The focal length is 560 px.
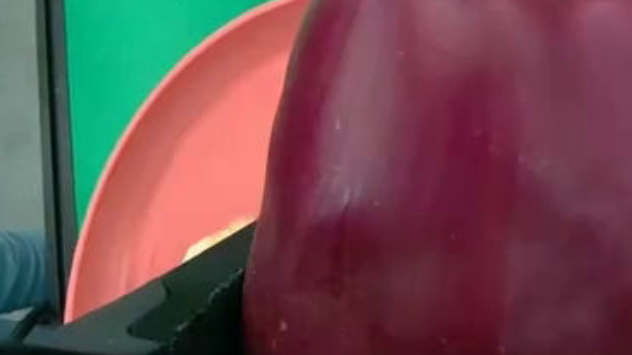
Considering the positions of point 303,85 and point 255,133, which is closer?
point 303,85

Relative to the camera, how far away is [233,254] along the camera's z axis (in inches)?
3.41

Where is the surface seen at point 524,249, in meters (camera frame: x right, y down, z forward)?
(0.022, 0.007, 0.056)

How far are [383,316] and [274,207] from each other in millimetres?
18

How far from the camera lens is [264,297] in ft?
0.230

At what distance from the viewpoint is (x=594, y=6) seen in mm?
57

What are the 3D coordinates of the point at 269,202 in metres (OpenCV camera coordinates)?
(-0.005, 0.003, 0.070)

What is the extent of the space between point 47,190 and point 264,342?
0.753 feet

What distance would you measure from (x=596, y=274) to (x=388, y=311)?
0.022 m

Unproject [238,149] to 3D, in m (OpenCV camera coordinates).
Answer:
(-0.027, -0.010, 0.204)

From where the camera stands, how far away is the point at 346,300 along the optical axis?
63mm

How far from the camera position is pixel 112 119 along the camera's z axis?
252 millimetres

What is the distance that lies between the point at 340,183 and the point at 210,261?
31 mm

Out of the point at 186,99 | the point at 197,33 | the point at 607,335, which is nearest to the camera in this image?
the point at 607,335

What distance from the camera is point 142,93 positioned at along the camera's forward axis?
0.803 feet

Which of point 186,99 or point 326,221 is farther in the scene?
point 186,99

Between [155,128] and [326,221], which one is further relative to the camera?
[155,128]

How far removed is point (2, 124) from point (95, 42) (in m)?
1.536

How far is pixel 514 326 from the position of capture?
57mm

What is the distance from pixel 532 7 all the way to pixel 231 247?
57 mm

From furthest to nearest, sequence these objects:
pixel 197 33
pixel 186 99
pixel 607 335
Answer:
pixel 197 33 → pixel 186 99 → pixel 607 335

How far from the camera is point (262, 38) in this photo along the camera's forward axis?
7.07 inches

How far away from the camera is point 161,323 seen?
0.222 ft
